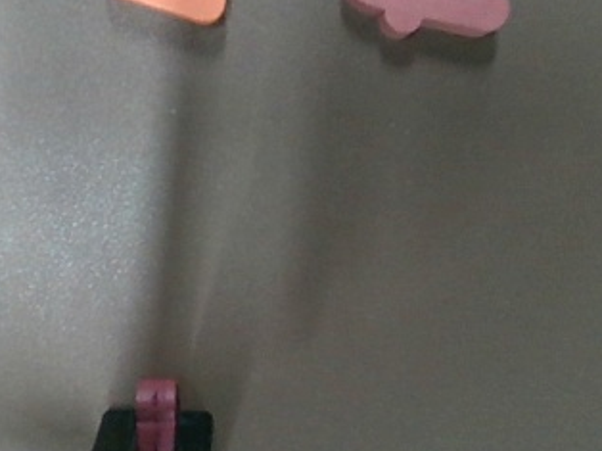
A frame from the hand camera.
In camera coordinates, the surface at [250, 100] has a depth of fifteen centimetres.
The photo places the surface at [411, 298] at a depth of sixteen centimetres.
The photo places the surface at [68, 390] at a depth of fifteen centimetres.
